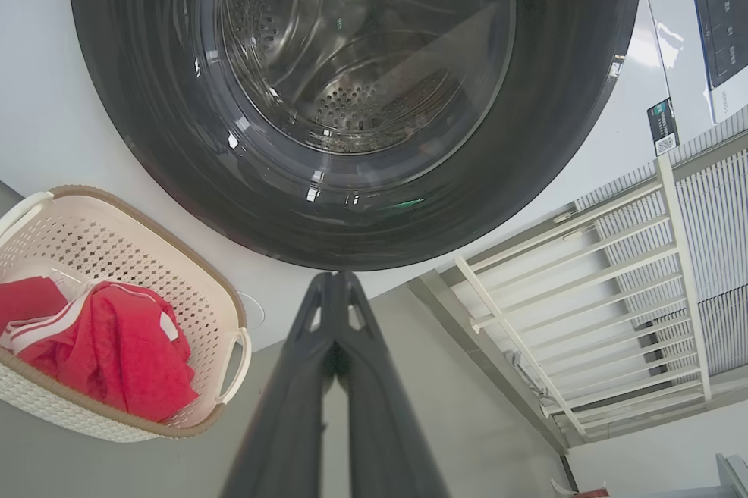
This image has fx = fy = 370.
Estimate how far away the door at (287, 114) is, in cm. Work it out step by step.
Actual size ≈ 47.7 cm
Edges: (108, 114), (600, 114)
Size in the image = 600 - 108 = 492 px
Distance from the camera = focal length · actual size / size in the image = 370 · 47.7 / 492 = 35.9 cm
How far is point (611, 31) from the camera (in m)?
0.296
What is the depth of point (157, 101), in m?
0.358
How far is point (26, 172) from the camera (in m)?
0.457
